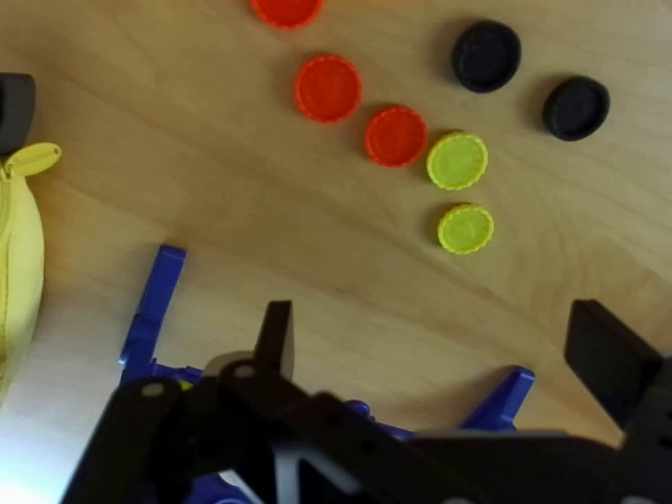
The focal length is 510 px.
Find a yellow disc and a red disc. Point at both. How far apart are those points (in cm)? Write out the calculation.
Yellow disc: at (460, 156), depth ≈ 27.0 cm
Red disc: at (397, 128), depth ≈ 25.8 cm
Difference in the image plane ≈ 3.6 cm
Depth difference = 27.0 - 25.8 = 1.2 cm
Straight-line distance = √(difference in the image plane² + depth difference²) = √(3.6² + 1.2²) = 3.8 cm
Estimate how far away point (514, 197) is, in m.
0.29
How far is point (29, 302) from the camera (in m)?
0.29
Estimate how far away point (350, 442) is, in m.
0.09
